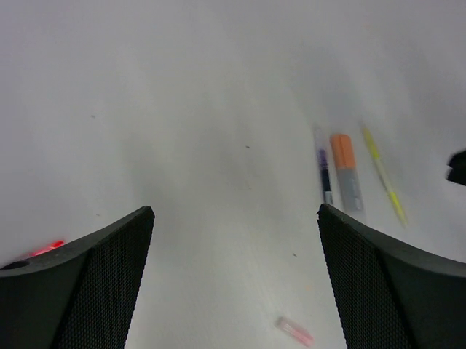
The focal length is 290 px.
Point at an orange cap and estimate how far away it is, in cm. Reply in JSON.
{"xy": [342, 145], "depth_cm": 36.1}
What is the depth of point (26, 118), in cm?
28.6
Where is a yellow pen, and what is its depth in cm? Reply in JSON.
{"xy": [368, 137], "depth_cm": 39.1}
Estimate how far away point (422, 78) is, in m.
0.44
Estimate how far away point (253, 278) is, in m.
0.31
